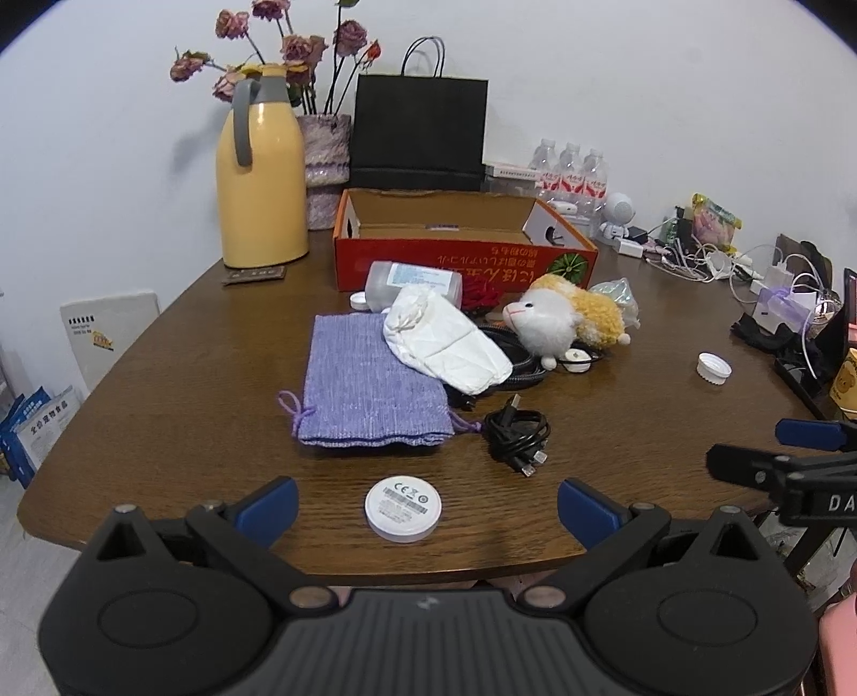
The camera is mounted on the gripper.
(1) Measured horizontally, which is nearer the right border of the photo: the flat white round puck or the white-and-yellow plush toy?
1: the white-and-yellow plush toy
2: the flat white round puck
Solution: 1
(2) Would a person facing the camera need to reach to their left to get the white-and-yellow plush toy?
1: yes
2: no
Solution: 1
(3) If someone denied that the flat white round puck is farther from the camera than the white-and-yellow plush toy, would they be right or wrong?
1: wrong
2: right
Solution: 2
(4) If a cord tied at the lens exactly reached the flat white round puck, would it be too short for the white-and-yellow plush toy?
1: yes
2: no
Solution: 1
